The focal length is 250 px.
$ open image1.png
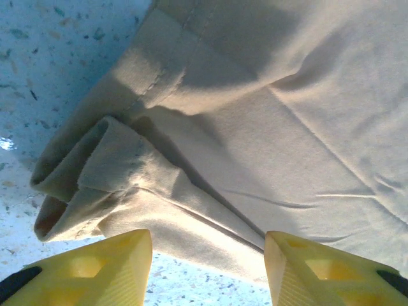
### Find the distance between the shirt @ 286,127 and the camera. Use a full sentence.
In this image, the depth of the shirt @ 286,127 is roughly 12.1 centimeters.

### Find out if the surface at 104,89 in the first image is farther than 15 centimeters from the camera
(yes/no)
No.

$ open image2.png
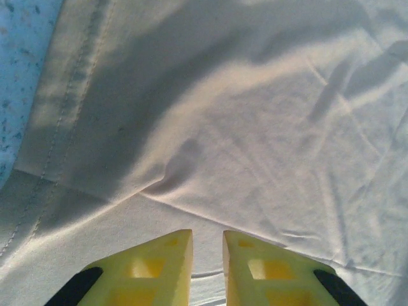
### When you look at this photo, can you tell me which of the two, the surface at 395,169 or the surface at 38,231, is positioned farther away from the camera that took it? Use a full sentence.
For the surface at 395,169 versus the surface at 38,231, the deeper object is the surface at 395,169.

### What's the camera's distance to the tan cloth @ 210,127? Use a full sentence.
The range from the camera to the tan cloth @ 210,127 is 13.8 centimeters.

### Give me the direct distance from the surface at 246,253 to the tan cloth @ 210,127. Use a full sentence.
Measured in 3D, the distance from the surface at 246,253 to the tan cloth @ 210,127 is 8.0 centimeters.

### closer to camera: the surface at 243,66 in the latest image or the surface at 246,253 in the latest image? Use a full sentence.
Comparing how far the surface at 243,66 in the latest image and the surface at 246,253 in the latest image are from the camera, the nearer is the surface at 246,253 in the latest image.

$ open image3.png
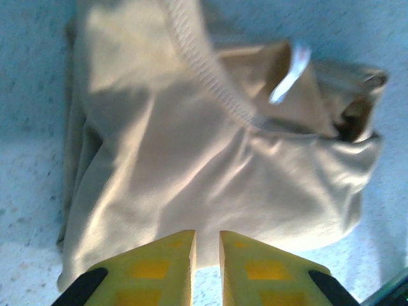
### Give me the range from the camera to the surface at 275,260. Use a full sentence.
The surface at 275,260 is at a depth of 6.9 centimeters.

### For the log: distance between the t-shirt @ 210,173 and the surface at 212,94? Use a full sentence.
The segment joining the t-shirt @ 210,173 and the surface at 212,94 has a length of 4.0 centimeters.

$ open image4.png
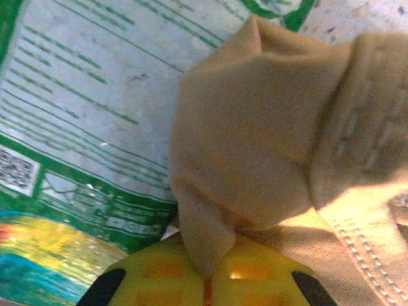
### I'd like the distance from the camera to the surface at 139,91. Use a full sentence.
In this image, the depth of the surface at 139,91 is roughly 7.0 centimeters.

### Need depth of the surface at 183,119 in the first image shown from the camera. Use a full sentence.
From where the picture was taken, the surface at 183,119 in the first image shown is about 9.9 centimeters away.

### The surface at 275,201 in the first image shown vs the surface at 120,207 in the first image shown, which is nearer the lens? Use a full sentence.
Of the surface at 275,201 in the first image shown and the surface at 120,207 in the first image shown, the camera is closer to the surface at 120,207 in the first image shown.

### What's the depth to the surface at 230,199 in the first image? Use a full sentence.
The surface at 230,199 in the first image sits 12.6 centimeters from the camera.

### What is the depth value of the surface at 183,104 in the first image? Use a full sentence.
Seen from the camera, the surface at 183,104 in the first image lies at a depth of 9.6 centimeters.

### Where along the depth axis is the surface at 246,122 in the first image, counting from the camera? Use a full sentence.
Relative to the camera, the surface at 246,122 in the first image sits at a depth of 11.1 centimeters.

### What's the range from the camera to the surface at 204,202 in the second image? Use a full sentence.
The surface at 204,202 in the second image sits 14.9 centimeters from the camera.

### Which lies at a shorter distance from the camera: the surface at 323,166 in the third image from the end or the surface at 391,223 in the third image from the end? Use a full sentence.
Weighing the surface at 323,166 in the third image from the end against the surface at 391,223 in the third image from the end for camera distance, the nearer is the surface at 323,166 in the third image from the end.

